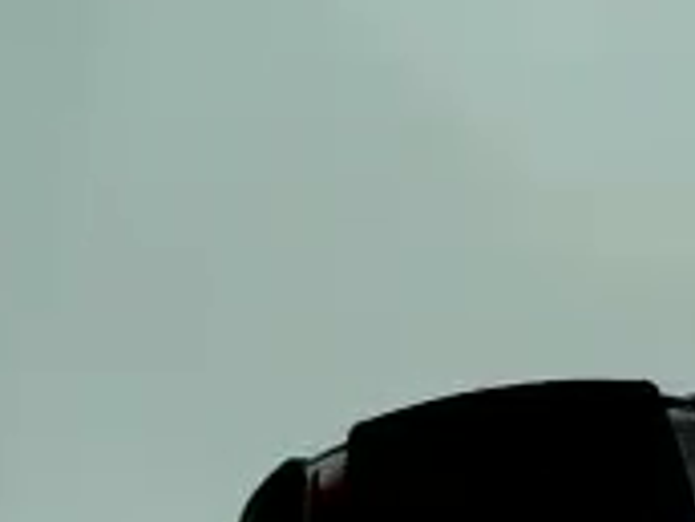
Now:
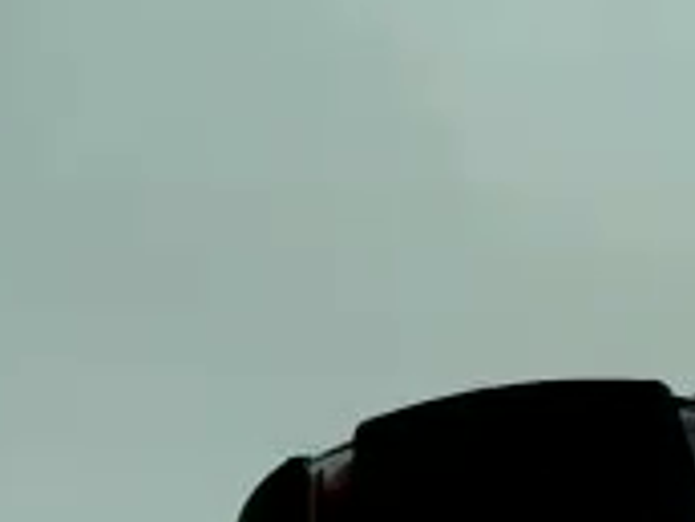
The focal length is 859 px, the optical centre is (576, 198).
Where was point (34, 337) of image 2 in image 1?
[46, 354]
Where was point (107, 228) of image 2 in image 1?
[115, 244]
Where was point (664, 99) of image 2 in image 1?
[676, 84]
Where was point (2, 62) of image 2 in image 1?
[11, 89]
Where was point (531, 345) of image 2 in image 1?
[539, 339]
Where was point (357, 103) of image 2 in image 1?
[362, 107]
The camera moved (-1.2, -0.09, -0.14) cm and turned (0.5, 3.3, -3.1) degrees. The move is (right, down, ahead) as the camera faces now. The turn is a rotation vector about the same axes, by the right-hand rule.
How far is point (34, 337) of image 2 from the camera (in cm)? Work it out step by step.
In image 1: (46, 354)
Lens distortion: too large to triangulate
Estimated depth ≈ 15.7 cm
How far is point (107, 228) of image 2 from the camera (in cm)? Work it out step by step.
In image 1: (115, 244)
Lens distortion: too large to triangulate
Estimated depth ≈ 18.5 cm
